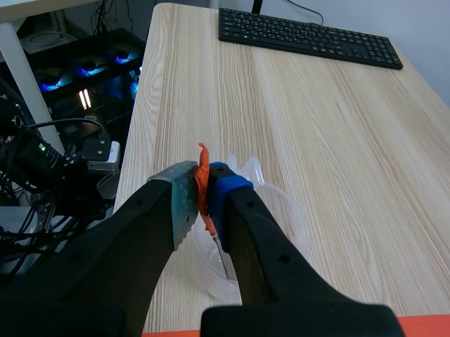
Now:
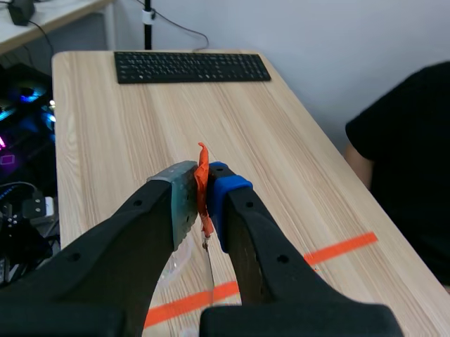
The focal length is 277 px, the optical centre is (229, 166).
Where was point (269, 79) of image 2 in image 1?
[400, 67]
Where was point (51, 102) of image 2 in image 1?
[141, 68]
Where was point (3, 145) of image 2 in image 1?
[89, 105]
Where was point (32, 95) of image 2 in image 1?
[126, 58]
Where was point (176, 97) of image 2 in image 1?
[283, 66]
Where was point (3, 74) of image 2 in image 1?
[105, 36]
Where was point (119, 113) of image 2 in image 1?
[214, 69]
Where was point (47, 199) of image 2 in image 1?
[114, 143]
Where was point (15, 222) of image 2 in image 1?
[72, 161]
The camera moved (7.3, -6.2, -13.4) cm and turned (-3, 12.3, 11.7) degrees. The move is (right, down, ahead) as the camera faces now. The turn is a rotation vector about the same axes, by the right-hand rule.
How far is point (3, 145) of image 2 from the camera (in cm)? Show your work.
In image 1: (89, 105)
Lens distortion: too large to triangulate
Depth ≈ 96.5 cm
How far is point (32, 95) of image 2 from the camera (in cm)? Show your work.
In image 1: (126, 58)
Lens distortion: small
Corrected for the turn = (126, 58) rotated by (3, -12.3, -11.7) degrees = (23, 60)
Disparity in y = 60 - 95 = -35 px
Pixels from centre = 60 - 166 = -106 px
Depth = (focal length * move down - pixels from centre * move ahead) / disparity = (277 * (-6.2) - (-106) * (-13.4)) / (-35) = (-1717.4 - 1420.4) / (-35) = -3137.8 / (-35) = 89.7 cm
